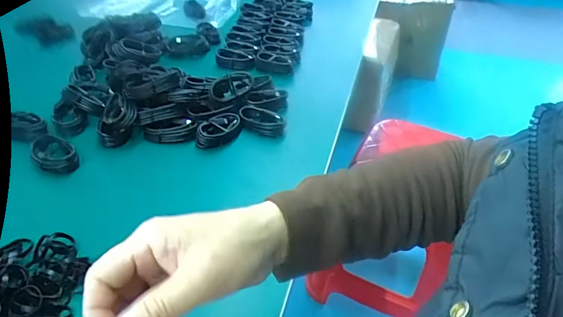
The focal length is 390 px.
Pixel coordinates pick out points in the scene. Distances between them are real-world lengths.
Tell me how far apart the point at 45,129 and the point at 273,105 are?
326mm

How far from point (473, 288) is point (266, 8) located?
0.813 metres

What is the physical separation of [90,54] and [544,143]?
0.720 m

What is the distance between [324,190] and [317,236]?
1.30 inches

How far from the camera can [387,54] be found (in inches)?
68.70

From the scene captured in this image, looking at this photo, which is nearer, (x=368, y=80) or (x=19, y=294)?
(x=19, y=294)

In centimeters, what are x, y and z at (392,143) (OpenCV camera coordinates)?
(28.6, -3.8, 100.8)

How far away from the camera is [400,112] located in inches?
93.80

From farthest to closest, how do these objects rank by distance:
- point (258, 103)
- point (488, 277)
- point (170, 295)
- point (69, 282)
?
point (258, 103), point (69, 282), point (170, 295), point (488, 277)

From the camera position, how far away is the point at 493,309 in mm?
162

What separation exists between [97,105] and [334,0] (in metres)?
0.665

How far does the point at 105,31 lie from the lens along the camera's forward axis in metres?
0.711

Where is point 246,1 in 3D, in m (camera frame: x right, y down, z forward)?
(-0.082, -0.363, 0.905)

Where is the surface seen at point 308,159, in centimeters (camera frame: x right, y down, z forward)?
(9.4, 0.3, 136.2)

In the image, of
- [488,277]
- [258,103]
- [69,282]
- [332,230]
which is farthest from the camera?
[258,103]

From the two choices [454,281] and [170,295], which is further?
[170,295]

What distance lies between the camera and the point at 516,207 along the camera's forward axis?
6.88 inches

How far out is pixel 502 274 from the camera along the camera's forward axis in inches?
6.59

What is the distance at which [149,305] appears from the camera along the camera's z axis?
0.704ft

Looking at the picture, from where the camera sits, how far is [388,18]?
175.4cm

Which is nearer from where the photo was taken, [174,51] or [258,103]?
[258,103]

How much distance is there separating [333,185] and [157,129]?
328mm

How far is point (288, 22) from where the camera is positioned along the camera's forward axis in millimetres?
834
